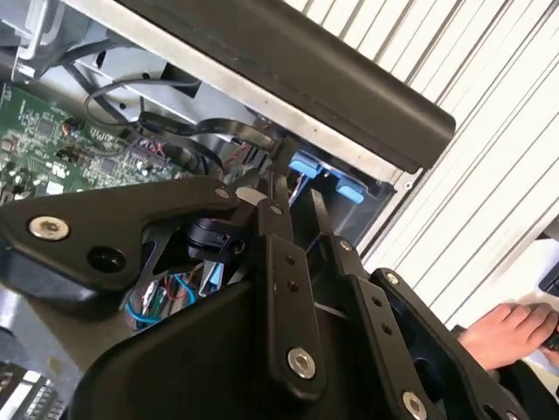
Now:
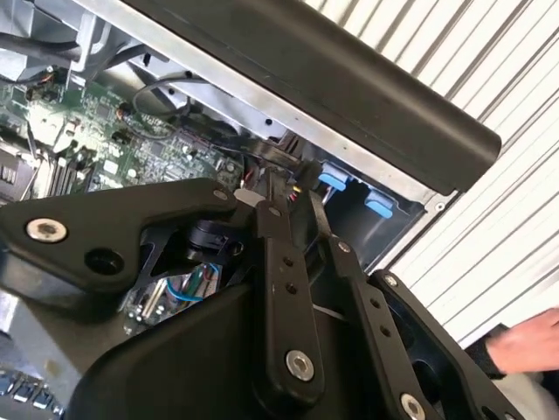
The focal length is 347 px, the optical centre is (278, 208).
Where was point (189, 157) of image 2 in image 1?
[144, 173]
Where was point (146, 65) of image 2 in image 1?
[99, 66]
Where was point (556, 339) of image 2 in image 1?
[508, 333]
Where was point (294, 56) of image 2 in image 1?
[262, 39]
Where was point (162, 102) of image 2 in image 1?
[113, 117]
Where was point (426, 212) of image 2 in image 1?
[396, 192]
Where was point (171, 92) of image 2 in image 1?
[122, 106]
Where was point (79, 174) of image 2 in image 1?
[17, 197]
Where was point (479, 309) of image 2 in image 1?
[440, 308]
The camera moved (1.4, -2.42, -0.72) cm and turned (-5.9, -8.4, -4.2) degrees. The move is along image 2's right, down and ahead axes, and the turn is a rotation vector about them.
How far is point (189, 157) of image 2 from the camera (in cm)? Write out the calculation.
Same point in image 1: (144, 173)
Lens distortion: small
Corrected for the turn = (144, 173) rotated by (5.9, 8.4, 4.2) degrees = (202, 131)
Parallax in y = 131 - 157 = -26 px
Pixels from centre = 131 - 208 = -77 px
Depth = (focal length * move down - pixels from centre * move ahead) / parallax = (347 * (-2.42) - (-77) * (-0.72)) / (-26) = (-839.74 - 55.44) / (-26) = -895.18 / (-26) = 34.4 cm
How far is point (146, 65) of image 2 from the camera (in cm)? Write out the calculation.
Same point in image 1: (99, 66)
Lens distortion: small
Corrected for the turn = (99, 66) rotated by (5.9, 8.4, 4.2) degrees = (164, 22)
Parallax in y = 22 - 65 = -43 px
Pixels from centre = 22 - 208 = -186 px
Depth = (focal length * move down - pixels from centre * move ahead) / parallax = (347 * (-2.42) - (-186) * (-0.72)) / (-43) = (-839.74 - 133.92) / (-43) = -973.66 / (-43) = 22.6 cm
